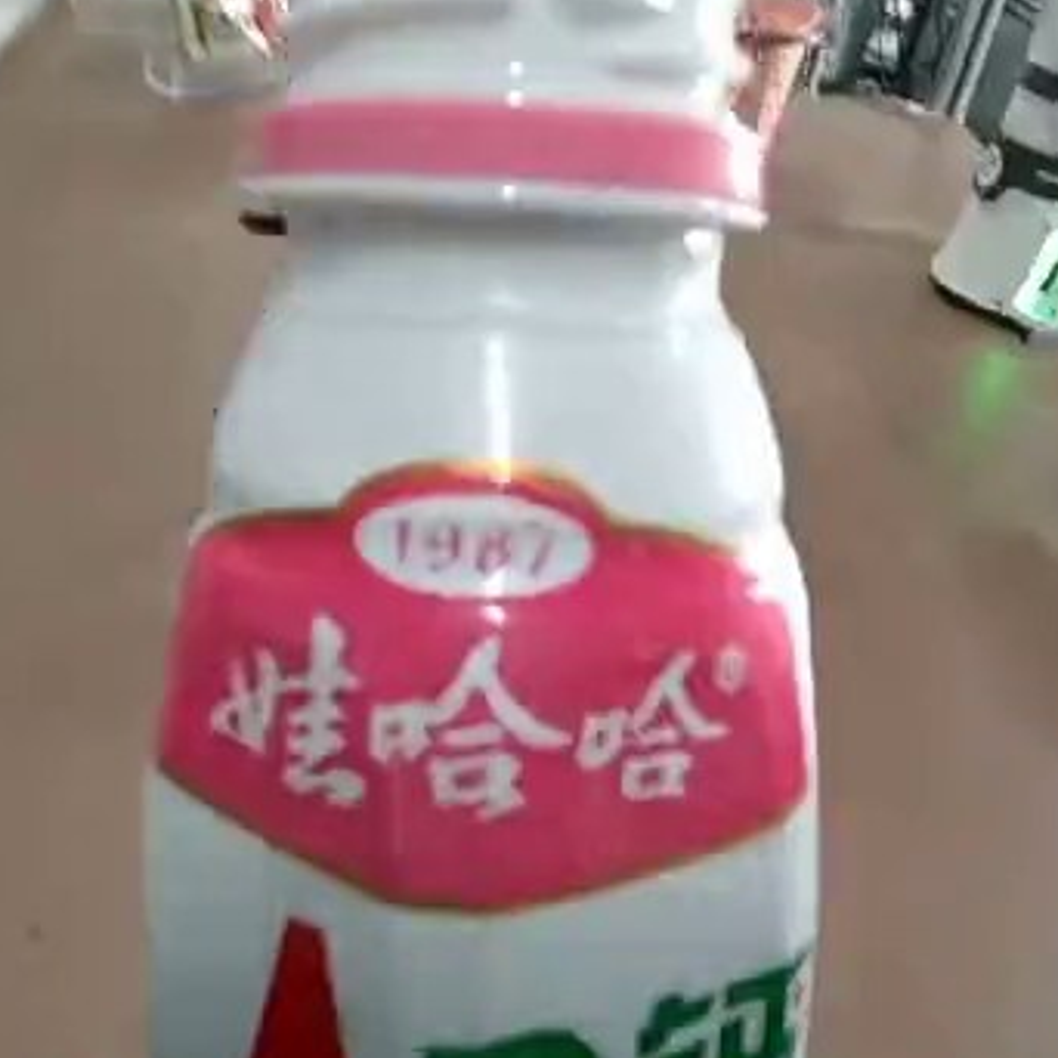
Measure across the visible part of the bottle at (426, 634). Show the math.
Actual size ≈ 4.3 cm
Endpoints: (174, 634), (805, 634)
Size in the image = 805 − 174 = 631 px
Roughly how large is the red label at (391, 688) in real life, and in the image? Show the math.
Actual size ≈ 4.2 cm
Endpoints: (168, 688), (796, 688)
Size in the image = 796 − 168 = 628 px
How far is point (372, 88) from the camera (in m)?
0.076
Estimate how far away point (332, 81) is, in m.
0.077
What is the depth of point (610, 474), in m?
0.077
